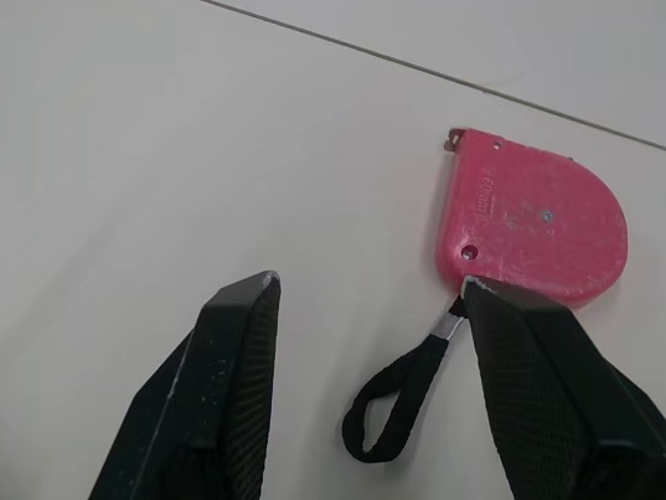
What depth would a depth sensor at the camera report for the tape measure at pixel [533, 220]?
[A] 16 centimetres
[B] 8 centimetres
A

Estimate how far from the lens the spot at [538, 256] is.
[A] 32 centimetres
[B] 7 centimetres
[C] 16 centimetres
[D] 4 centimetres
C

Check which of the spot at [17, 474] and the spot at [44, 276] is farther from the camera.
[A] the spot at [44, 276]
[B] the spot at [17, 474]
A

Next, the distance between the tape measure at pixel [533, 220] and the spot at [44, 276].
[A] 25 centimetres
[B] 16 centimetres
B

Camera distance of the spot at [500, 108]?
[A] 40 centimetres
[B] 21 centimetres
B

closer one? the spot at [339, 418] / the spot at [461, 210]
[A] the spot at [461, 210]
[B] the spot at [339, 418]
B

